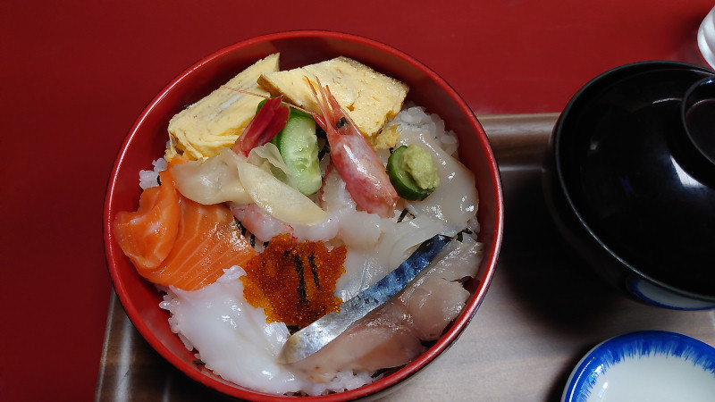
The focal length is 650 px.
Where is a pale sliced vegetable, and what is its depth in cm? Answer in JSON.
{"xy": [279, 196], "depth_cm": 24.7}
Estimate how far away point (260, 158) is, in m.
0.26
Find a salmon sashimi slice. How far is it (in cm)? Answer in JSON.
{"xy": [180, 238], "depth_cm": 25.1}
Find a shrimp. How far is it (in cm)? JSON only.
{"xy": [354, 155], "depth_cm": 26.0}
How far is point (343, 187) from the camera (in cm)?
26.4
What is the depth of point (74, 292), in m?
0.33
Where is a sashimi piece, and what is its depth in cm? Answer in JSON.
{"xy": [401, 320], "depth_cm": 24.8}
